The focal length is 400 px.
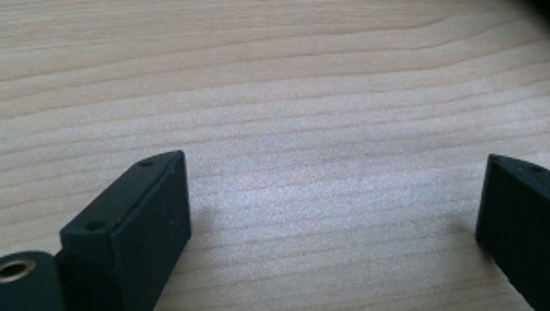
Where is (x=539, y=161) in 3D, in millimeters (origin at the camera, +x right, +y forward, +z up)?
(76, 111, -2)

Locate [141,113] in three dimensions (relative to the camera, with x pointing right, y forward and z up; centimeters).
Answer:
(-4.0, 12.4, 1.3)

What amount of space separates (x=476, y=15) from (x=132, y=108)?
121 millimetres

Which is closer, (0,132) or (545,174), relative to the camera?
(545,174)

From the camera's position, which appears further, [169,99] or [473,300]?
[169,99]

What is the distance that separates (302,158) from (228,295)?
0.137 ft

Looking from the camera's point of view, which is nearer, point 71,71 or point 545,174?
point 545,174

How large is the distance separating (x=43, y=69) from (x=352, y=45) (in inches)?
3.99

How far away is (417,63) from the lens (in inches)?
5.09

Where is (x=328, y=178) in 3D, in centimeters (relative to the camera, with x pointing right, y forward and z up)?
(1.5, 11.2, -0.6)

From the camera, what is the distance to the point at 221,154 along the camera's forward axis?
11.7 cm

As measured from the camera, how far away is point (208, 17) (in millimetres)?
142

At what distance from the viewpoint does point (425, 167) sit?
0.112 meters

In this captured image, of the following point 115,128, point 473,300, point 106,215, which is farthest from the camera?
point 115,128

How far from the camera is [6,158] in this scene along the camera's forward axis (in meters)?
0.119

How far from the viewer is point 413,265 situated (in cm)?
10.0

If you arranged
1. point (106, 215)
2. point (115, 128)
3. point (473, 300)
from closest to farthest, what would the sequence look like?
point (106, 215) → point (473, 300) → point (115, 128)

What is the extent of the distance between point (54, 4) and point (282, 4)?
82mm

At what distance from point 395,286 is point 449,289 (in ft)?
0.044

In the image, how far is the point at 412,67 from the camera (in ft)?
0.422

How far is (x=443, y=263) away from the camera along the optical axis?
0.327 feet

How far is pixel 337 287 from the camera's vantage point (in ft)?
0.322
